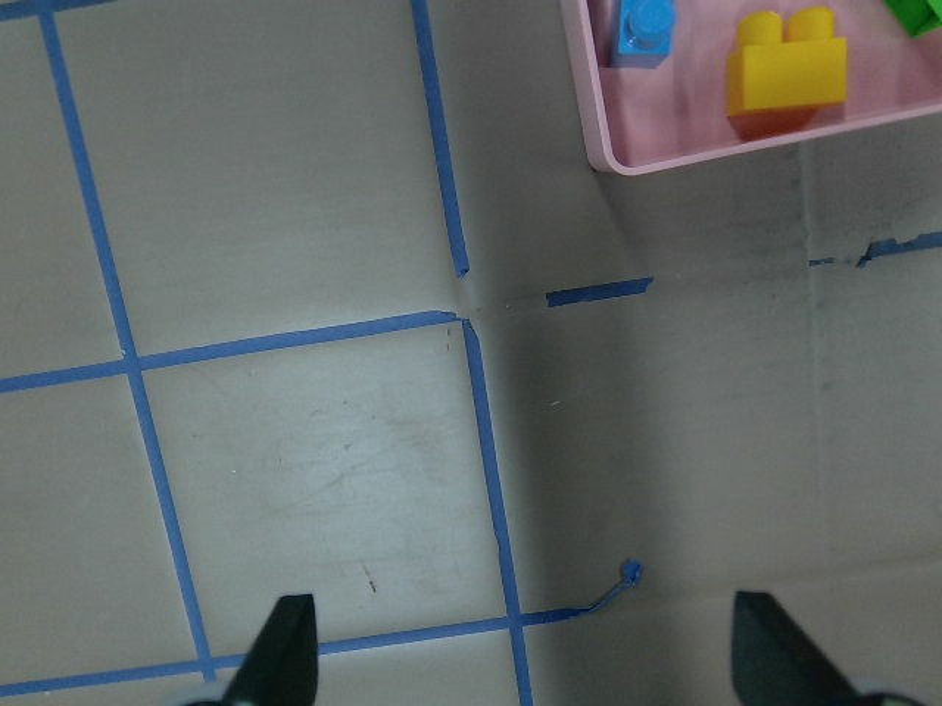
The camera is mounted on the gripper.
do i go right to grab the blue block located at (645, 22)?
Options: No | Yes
Yes

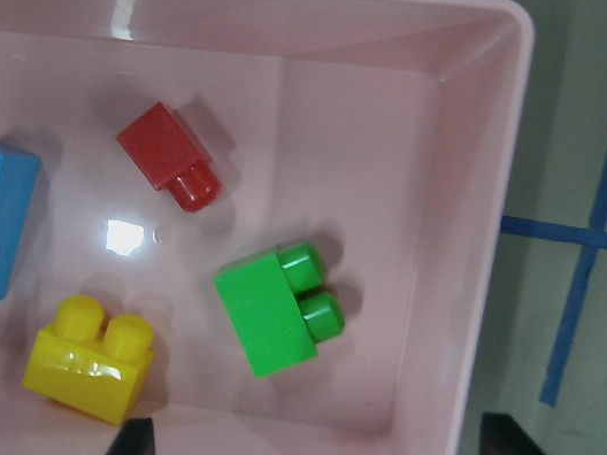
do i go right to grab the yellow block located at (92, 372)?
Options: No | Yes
No

